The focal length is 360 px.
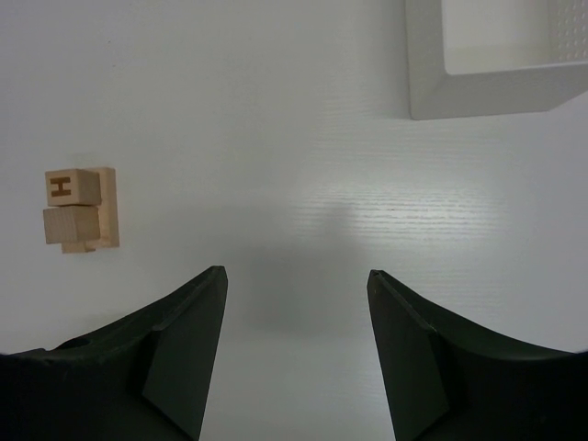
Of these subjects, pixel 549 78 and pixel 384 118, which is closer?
pixel 549 78

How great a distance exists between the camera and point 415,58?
28.7 cm

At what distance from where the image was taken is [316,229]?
0.324 meters

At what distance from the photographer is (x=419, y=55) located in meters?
0.273

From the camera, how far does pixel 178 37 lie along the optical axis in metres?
0.333

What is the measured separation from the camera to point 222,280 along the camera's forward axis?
0.492ft

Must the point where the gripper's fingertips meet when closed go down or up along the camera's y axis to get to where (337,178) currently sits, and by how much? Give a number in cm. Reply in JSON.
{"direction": "up", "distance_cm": 6.3}

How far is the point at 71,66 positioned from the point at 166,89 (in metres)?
0.100

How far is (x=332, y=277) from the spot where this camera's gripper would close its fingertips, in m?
0.179

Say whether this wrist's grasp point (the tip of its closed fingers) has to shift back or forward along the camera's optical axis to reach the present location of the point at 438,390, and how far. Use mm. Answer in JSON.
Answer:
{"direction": "back", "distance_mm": 74}

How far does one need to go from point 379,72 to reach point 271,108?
10.1 cm

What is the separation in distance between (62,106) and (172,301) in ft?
1.114

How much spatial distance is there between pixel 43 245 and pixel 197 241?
0.157m

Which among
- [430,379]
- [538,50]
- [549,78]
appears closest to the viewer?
[430,379]

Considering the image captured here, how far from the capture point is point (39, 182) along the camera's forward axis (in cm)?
34.9

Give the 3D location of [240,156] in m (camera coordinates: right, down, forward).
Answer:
(-0.055, -0.062, 0.330)

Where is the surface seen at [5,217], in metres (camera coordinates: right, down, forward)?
(-0.292, -0.008, 0.353)

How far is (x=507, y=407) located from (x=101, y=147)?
0.378 metres

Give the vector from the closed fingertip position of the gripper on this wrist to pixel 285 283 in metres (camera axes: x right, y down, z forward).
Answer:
(-0.011, 0.031, 0.179)

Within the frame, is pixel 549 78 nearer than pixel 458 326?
No

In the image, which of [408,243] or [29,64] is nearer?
[408,243]

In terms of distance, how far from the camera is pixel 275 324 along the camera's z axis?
1.080 ft

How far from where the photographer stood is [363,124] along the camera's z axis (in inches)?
12.55

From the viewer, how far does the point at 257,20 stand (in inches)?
12.84

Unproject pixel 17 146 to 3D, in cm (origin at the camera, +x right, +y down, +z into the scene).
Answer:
(-27.8, -7.7, 35.1)

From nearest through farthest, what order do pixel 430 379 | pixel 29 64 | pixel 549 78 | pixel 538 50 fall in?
pixel 430 379 → pixel 549 78 → pixel 538 50 → pixel 29 64

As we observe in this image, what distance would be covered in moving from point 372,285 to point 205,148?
243 millimetres
